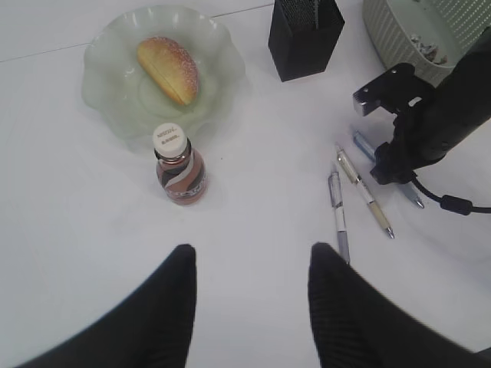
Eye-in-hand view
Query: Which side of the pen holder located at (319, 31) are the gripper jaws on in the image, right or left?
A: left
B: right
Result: A
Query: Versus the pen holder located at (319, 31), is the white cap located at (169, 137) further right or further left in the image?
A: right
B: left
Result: B
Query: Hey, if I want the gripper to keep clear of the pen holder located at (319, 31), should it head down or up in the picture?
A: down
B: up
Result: A
